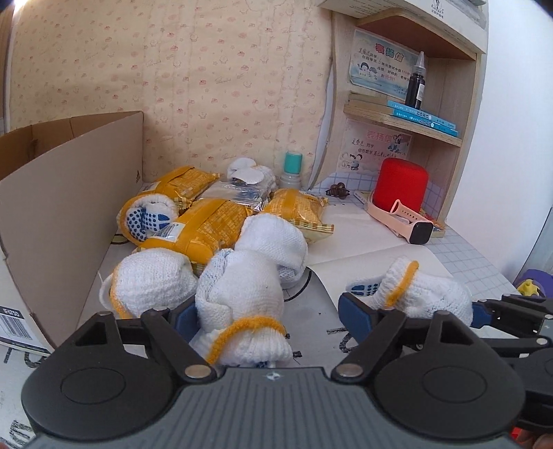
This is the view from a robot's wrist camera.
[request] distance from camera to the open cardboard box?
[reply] Approximately 129 millimetres.
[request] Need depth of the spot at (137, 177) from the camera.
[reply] About 337 millimetres.
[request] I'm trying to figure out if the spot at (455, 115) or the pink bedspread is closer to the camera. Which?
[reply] I can't spot any pink bedspread.
